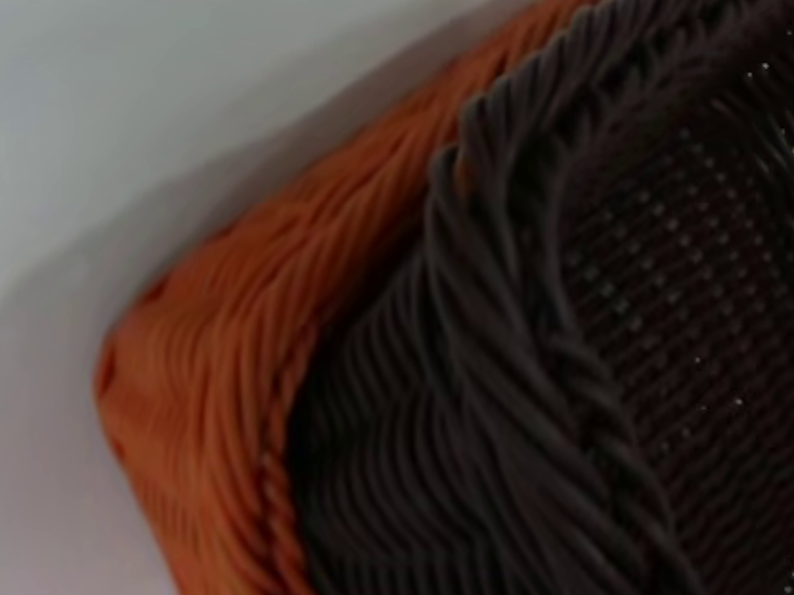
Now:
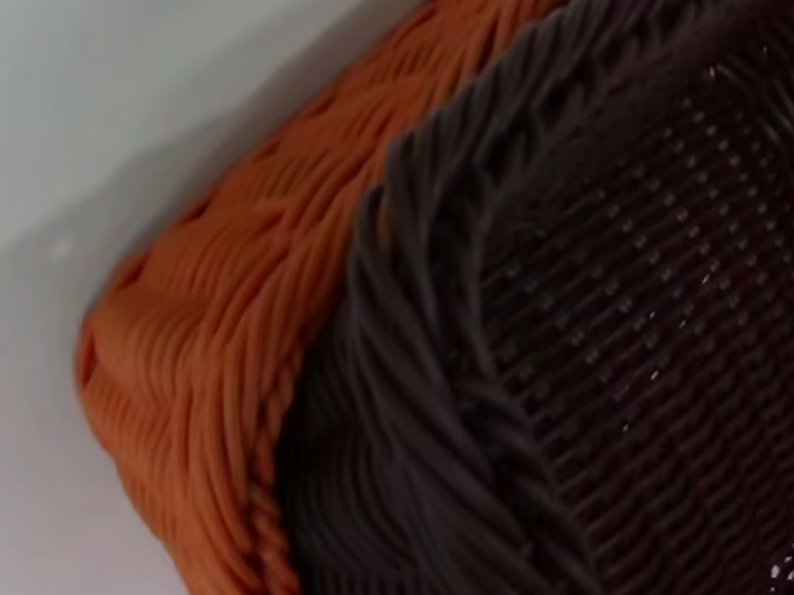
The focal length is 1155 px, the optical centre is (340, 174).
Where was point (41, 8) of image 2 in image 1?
[52, 61]
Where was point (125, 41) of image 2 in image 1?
[135, 98]
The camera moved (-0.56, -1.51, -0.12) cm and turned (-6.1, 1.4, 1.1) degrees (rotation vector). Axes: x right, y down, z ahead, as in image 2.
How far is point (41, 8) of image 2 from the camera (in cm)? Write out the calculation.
Same point in image 1: (52, 61)
Lens distortion: small
Corrected for the turn = (52, 61) rotated by (6.1, -1.4, -1.1) degrees = (14, -60)
Disparity in y = -60 - 8 = -68 px
Pixels from centre = -60 - 174 = -234 px
Depth = (focal length * move down - pixels from centre * move ahead) / disparity = (1155 * (-1.51) - (-234) * (-0.12)) / (-68) = (-1744.05 - 28.08) / (-68) = -1772.13 / (-68) = 26.1 cm
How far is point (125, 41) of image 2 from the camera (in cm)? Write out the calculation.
Same point in image 1: (135, 98)
Lens distortion: small
Corrected for the turn = (135, 98) rotated by (6.1, -1.4, -1.1) degrees = (100, -23)
Disparity in y = -23 - 41 = -64 px
Pixels from centre = -23 - 174 = -197 px
Depth = (focal length * move down - pixels from centre * move ahead) / disparity = (1155 * (-1.51) - (-197) * (-0.12)) / (-64) = (-1744.05 - 23.64) / (-64) = -1767.69 / (-64) = 27.6 cm
